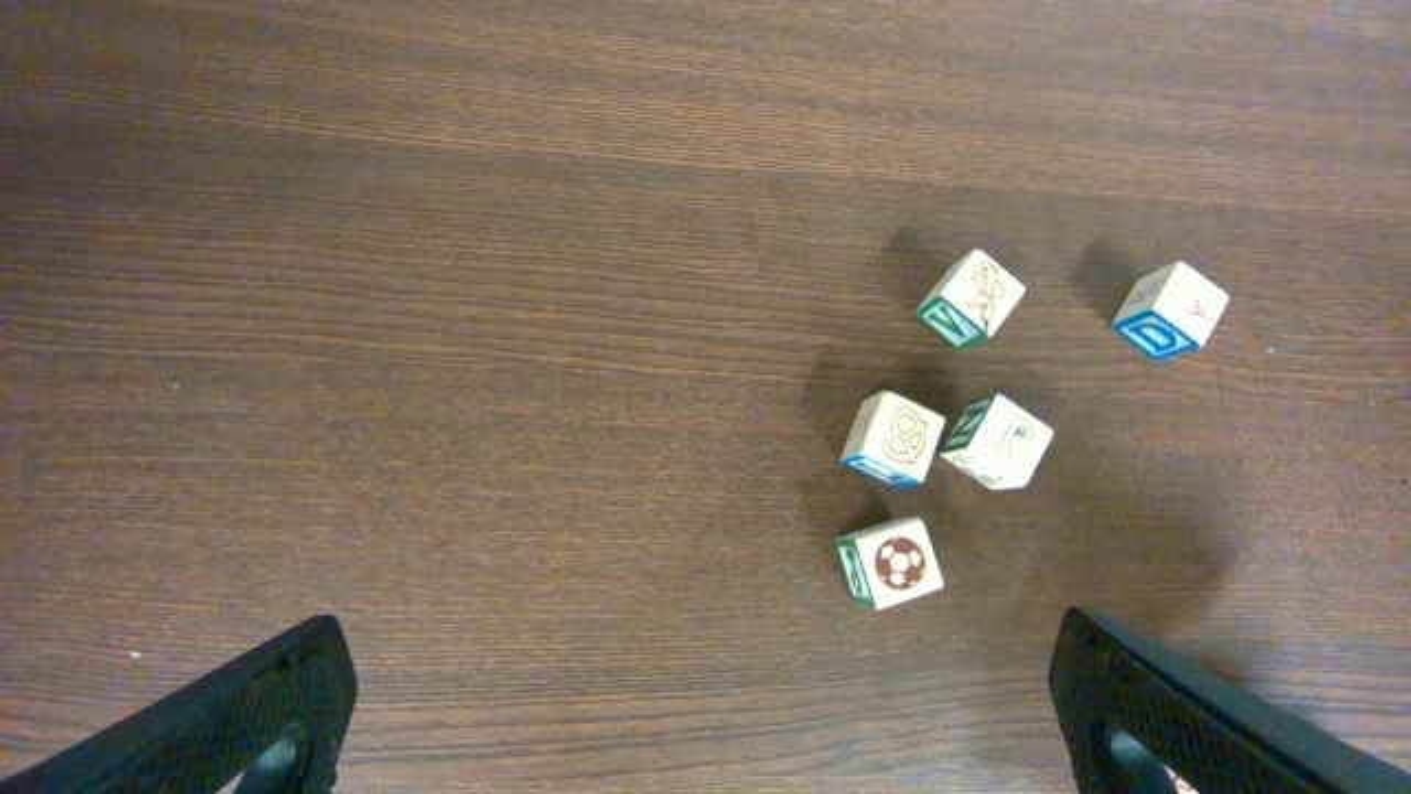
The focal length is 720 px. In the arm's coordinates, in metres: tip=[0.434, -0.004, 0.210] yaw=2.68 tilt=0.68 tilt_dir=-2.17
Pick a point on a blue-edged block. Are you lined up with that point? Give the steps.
Blue-edged block: pixel (1149, 331)
Where the gripper would land if lowered straight down: (650, 586)
Offset right in the image ~ 0.238 m
Offset up in the image ~ 0.119 m
Image right, in the arm's axes = (cos(yaw), sin(yaw)) = (cos(2.68), sin(2.68)) = (-0.895, 0.445)
Image up, in the arm's axes = (-sin(yaw), cos(yaw)) = (-0.445, -0.895)
Move = offset right * image right + offset up * image up = 0.238 * (-0.895, 0.445) + 0.119 * (-0.445, -0.895) = (-0.266, -0.001) m
New position = tip + move = (0.434, -0.004) + (-0.266, -0.001) = (0.168, -0.005) m
Distance to move = sqrt((-0.266)**2 + (-0.001)**2) = 0.266 m
Lined up (within 0.02 m)? 0.266 >= 0.02, so no
